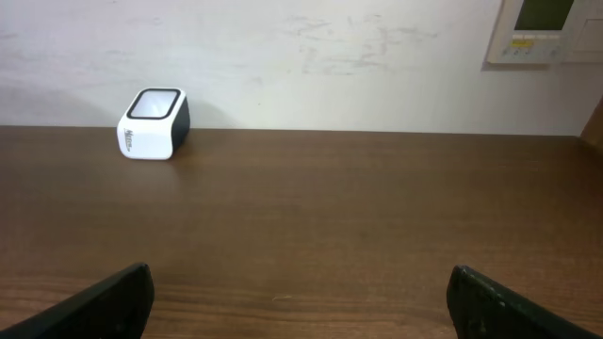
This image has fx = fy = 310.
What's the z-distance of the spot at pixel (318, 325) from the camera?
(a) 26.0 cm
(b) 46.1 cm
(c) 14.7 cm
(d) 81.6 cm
(a) 26.0 cm
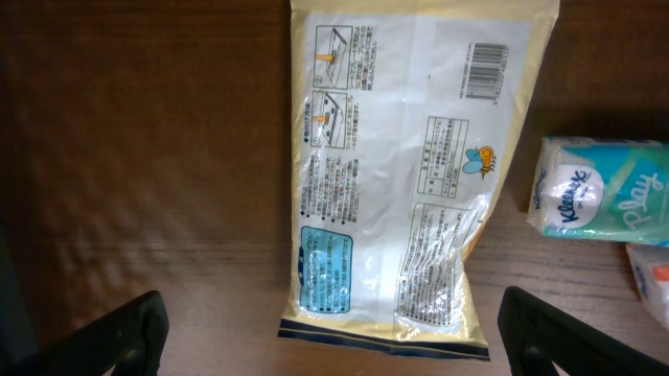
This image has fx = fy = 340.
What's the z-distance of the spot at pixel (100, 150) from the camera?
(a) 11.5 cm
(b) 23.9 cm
(b) 23.9 cm
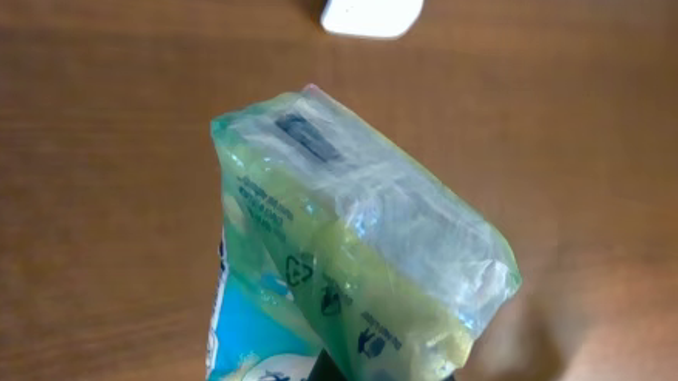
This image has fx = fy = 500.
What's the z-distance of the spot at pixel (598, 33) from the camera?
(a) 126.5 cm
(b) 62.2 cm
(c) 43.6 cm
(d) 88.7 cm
(b) 62.2 cm
